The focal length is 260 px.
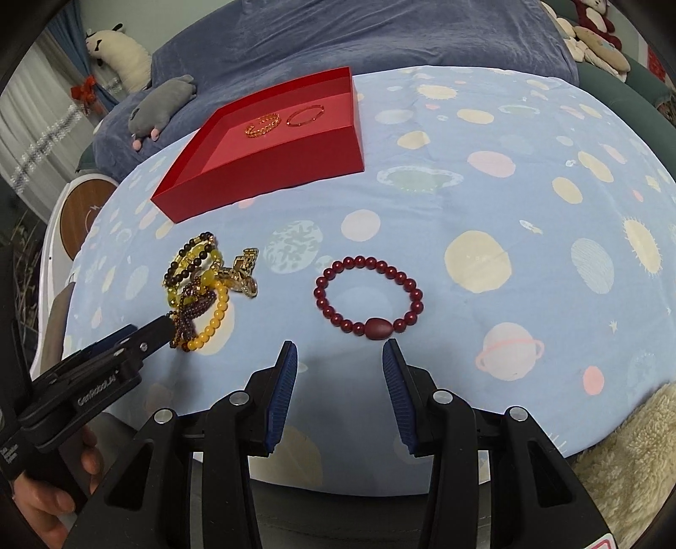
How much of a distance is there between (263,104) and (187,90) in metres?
1.094

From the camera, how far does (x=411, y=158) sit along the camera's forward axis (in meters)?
0.218

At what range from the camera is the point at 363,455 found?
119 mm

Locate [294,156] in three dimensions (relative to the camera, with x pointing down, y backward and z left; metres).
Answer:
(-0.111, -0.206, 0.039)

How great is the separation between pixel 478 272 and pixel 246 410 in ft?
0.491

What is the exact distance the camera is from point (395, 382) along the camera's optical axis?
97 mm

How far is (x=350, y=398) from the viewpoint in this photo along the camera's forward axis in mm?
136

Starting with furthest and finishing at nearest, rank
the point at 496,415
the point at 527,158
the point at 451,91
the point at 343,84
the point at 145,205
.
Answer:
1. the point at 145,205
2. the point at 343,84
3. the point at 451,91
4. the point at 527,158
5. the point at 496,415

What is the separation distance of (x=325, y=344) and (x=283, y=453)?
73mm

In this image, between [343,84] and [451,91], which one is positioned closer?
[451,91]

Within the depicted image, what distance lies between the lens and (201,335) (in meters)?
0.179

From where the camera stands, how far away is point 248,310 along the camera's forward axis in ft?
0.600

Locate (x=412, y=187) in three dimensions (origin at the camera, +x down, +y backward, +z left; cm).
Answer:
(-7.9, -19.8, -6.0)

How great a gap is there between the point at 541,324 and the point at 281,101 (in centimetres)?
45.1

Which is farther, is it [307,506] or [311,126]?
[311,126]

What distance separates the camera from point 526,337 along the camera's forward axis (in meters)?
0.123

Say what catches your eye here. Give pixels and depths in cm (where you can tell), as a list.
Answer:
- red bead bracelet (369, 296)
- red tray (271, 173): 22.2 cm

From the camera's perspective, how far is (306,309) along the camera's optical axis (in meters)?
0.170
